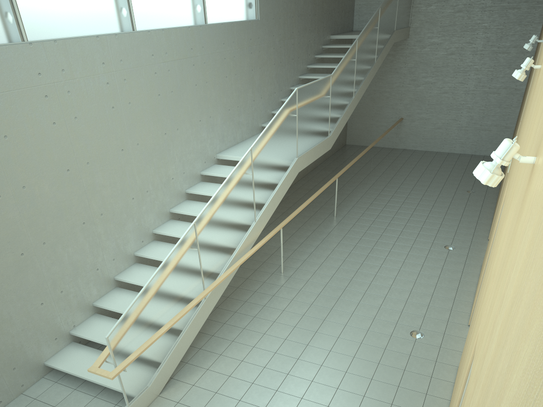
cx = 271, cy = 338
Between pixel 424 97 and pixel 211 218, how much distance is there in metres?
10.3

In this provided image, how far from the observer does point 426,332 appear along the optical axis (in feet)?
20.3

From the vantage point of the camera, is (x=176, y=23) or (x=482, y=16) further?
(x=482, y=16)

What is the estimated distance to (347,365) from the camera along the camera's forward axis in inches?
223

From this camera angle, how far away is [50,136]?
5002mm

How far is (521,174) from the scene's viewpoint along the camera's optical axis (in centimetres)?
258

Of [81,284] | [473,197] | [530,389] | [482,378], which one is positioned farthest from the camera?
[473,197]

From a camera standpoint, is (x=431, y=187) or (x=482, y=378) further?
(x=431, y=187)

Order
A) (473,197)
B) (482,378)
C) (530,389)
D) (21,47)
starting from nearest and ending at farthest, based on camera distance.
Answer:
(530,389), (482,378), (21,47), (473,197)

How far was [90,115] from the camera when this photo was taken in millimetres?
5423

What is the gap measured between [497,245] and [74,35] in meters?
5.00

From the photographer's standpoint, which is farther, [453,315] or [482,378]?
[453,315]

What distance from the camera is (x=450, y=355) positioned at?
5761 mm

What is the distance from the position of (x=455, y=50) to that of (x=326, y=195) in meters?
5.57

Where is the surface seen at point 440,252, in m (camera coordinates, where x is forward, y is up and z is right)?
(8.09, 1.54, 3.03)

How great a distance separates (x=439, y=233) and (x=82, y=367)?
6849mm

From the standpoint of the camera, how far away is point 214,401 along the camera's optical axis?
5.24 metres

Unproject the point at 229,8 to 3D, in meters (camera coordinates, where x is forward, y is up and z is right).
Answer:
(7.41, 5.43, -0.68)

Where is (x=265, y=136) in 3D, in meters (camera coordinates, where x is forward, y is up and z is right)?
(6.26, 2.80, -0.08)

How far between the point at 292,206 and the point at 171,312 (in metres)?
5.86

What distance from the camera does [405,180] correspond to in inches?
446

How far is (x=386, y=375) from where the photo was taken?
216 inches

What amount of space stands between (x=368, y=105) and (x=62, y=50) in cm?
1069
